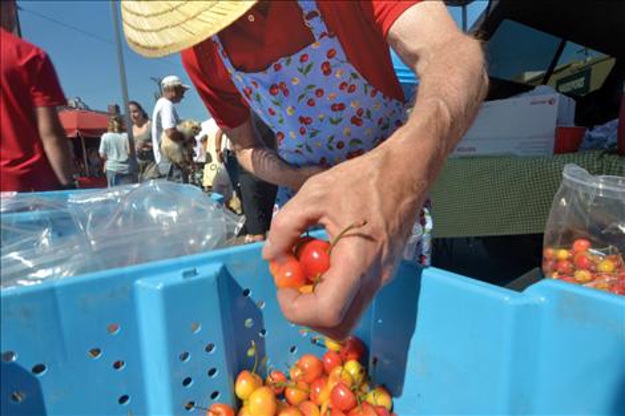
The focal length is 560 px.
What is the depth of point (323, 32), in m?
0.478
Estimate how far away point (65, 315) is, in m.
0.385
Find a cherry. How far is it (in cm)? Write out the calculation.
Pixel: (318, 254)
Opposite edges: (302, 270), (365, 221)
Size in pixels = sqrt((365 - 302)**2 + (270 - 221)**2) = 80 px
Real size ~ 5.0 cm
Distance = focal length * real size / size in pixels = 560 * 5.0 / 80 = 35.0 cm
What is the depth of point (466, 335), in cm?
40.3
